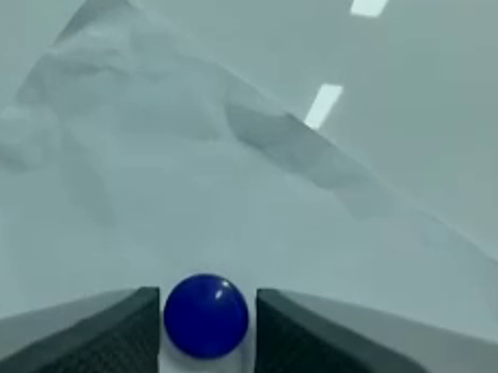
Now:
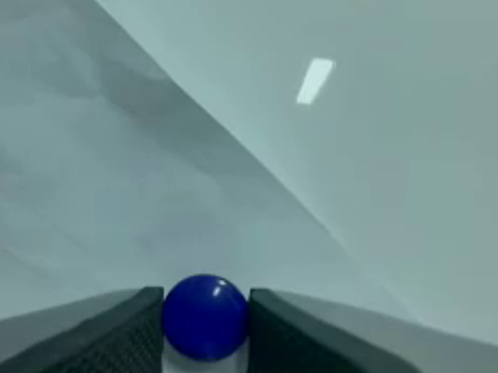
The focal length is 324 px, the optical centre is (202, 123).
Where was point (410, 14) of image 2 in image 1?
[422, 49]
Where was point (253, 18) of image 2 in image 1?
[274, 52]
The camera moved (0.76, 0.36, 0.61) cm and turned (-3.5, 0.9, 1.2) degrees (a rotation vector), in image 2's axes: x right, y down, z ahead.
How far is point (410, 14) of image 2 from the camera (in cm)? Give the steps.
Match in image 1: (422, 49)
Lens distortion: too large to triangulate
Depth: about 12.4 cm
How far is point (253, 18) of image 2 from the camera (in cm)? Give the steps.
Match in image 1: (274, 52)
Lens distortion: small
With the camera's turn undone = (274, 52) rotated by (3.5, -0.9, -1.2) degrees = (268, 30)
Parallax in x = 268 - 253 = 15 px
Pixels from centre = 268 - 202 = 66 px
Depth = (focal length * move right - pixels from centre * move ahead) / parallax = (324 * 0.76 - 66 * 0.61) / 15 = (246.24 - 40.26) / 15 = 205.98 / 15 = 13.7 cm
